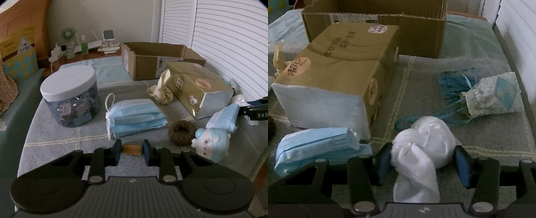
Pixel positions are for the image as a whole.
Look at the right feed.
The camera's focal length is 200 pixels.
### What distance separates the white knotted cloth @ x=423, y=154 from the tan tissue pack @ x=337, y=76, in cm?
About 9.3 cm.

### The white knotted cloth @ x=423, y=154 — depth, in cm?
Estimated at 11.9 cm.

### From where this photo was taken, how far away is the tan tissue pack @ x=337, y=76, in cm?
It's 15.7 cm away.

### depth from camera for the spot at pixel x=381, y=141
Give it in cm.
The spot at pixel x=381, y=141 sits about 18.5 cm away.

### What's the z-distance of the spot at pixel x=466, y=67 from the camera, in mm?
Maybe 258 mm.

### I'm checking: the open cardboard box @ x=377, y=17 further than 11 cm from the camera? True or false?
True

